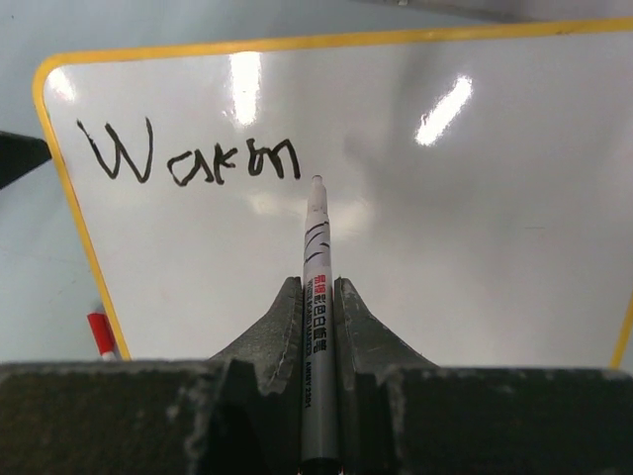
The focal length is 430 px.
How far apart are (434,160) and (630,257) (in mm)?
132

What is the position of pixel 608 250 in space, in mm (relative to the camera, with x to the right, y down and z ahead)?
(173, 8, 246)

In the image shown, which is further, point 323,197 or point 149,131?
point 149,131

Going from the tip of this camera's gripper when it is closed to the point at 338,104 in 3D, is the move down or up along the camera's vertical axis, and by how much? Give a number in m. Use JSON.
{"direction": "up", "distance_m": 0.090}

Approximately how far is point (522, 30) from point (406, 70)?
58 mm

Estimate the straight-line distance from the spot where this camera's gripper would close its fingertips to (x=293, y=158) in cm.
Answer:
11.6

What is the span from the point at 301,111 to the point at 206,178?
0.07m

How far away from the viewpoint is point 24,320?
1.347 feet

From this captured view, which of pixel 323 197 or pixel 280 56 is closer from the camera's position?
pixel 323 197

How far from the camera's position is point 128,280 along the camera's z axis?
11.51 inches

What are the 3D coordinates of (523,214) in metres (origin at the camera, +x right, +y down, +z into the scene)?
(0.120, -0.014, 0.244)

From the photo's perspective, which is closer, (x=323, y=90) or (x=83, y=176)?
(x=323, y=90)

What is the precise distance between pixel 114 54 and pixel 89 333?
0.28 m

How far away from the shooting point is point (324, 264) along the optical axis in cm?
13.8

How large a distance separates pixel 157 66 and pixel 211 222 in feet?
0.30

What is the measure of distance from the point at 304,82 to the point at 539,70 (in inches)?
4.74

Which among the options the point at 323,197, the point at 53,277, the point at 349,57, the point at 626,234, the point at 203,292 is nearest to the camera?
the point at 323,197

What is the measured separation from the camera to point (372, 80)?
0.22 metres

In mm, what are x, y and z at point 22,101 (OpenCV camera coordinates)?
(-353, -163, 511)

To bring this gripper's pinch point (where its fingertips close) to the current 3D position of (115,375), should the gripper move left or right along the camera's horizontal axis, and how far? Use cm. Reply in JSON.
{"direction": "left", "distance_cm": 1.8}

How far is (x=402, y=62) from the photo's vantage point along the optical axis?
0.713 ft

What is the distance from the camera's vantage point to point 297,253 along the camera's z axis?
0.889 ft

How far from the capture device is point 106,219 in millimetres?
273

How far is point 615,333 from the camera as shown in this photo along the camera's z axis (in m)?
0.27

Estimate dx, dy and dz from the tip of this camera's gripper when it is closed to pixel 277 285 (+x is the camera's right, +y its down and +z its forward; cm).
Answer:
(-2.8, 1.4, 13.3)

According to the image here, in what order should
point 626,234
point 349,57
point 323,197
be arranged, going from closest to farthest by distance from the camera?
1. point 323,197
2. point 349,57
3. point 626,234

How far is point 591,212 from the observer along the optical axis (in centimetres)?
23.9
